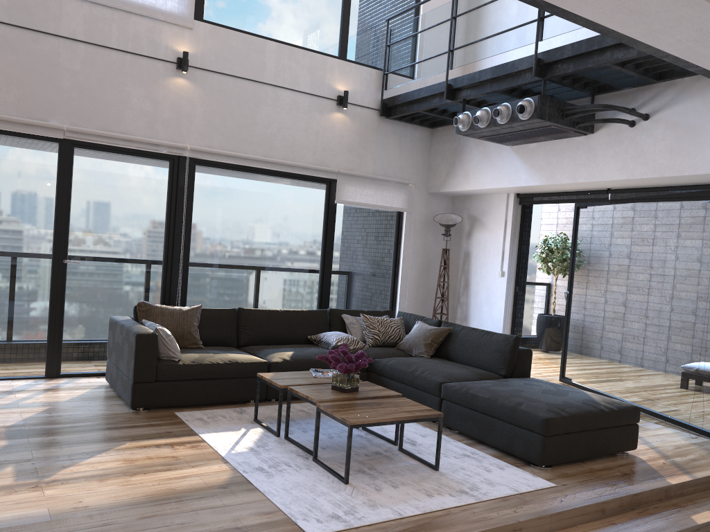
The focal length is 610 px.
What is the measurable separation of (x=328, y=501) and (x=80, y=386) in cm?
292

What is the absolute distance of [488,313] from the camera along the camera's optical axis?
6870 millimetres

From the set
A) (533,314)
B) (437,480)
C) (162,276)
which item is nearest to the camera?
(437,480)

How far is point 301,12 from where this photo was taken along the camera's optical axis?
630 cm

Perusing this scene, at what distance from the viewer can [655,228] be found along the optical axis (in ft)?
19.0

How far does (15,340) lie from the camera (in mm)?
5128

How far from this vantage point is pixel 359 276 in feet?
22.7

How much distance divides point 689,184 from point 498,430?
2.72 m

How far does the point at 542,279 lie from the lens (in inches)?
405

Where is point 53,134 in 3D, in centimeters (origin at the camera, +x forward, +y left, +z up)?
(509, 250, 117)

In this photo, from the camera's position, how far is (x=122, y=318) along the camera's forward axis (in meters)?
5.10

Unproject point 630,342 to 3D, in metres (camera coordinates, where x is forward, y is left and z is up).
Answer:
(6.02, -2.70, -0.66)

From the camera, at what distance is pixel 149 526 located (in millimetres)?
2703

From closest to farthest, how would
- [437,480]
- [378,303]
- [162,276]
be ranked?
[437,480]
[162,276]
[378,303]

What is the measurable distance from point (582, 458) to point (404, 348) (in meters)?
2.13

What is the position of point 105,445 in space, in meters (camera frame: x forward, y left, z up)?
(3.71, 1.51, -1.02)

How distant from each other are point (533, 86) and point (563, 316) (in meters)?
5.23

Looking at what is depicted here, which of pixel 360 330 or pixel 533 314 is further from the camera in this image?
pixel 533 314

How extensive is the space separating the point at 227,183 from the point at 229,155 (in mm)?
285

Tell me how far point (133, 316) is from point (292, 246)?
189 cm

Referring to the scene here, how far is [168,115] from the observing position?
5591mm

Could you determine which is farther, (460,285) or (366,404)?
(460,285)

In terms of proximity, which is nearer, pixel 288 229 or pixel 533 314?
pixel 288 229
